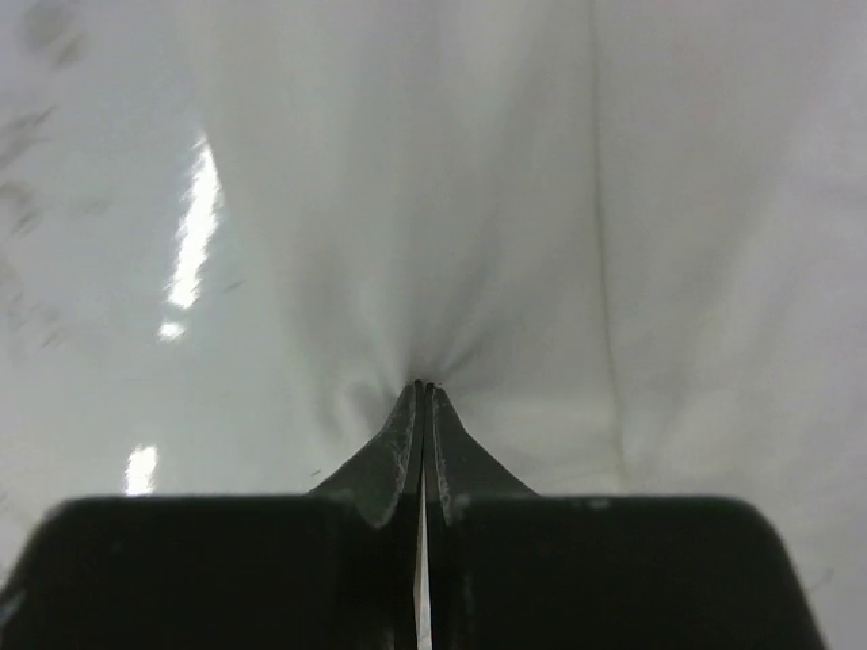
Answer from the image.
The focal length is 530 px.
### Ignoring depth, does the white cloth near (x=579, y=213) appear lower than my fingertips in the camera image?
no

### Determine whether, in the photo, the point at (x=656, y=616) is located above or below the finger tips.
below

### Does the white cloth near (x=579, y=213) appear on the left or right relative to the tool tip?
right

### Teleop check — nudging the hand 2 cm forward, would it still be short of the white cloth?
yes

